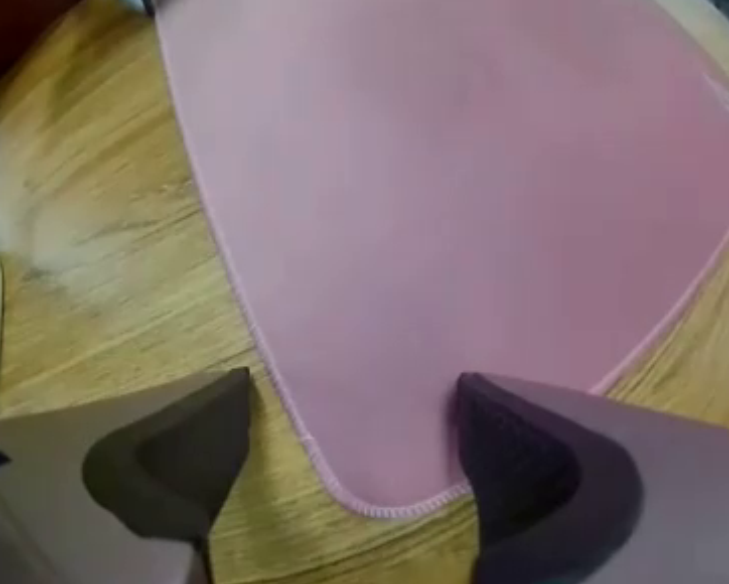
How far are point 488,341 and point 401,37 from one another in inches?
6.53

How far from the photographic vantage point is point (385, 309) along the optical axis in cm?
13.1

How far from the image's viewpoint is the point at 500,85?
133 millimetres

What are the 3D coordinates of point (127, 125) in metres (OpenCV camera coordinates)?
(-0.157, -0.102, 0.147)

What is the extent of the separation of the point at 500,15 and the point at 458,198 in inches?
5.26

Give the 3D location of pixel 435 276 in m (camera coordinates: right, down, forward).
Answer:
(0.031, -0.006, 0.131)

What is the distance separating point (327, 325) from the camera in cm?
13.2

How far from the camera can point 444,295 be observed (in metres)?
0.13

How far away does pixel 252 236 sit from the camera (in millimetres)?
136

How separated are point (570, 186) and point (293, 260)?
0.14m

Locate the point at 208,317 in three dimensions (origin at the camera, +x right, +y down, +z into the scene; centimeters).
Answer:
(-7.2, 1.4, 13.3)

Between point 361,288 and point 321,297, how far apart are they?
0.02 meters

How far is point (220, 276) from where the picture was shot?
0.442ft

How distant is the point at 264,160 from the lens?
0.436ft

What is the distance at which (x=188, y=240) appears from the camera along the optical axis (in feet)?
0.45

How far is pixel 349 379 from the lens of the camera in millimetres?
132

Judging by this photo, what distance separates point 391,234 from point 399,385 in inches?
2.55

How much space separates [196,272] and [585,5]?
0.32 meters
